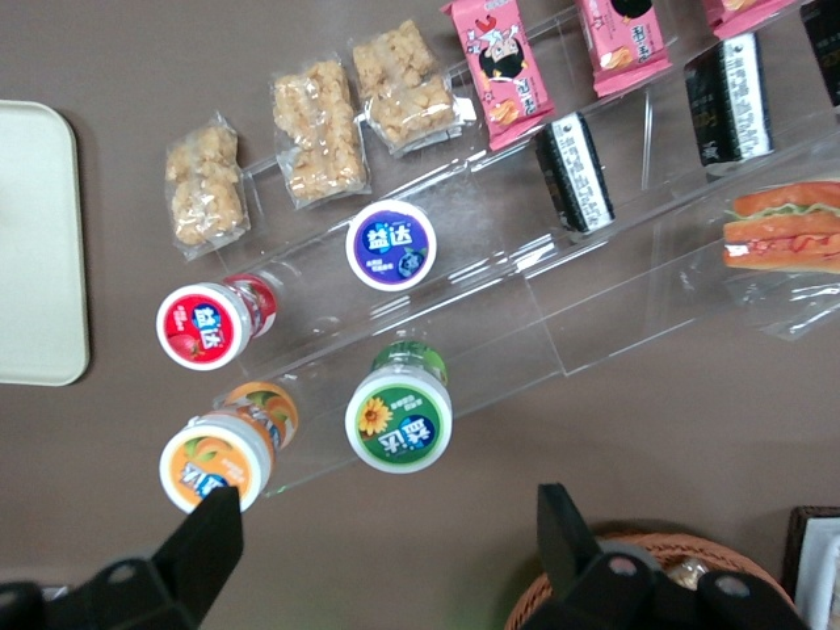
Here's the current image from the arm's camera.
How far must the fingertips go to be at the green gum @ (400, 418)? Use cm.
10.2
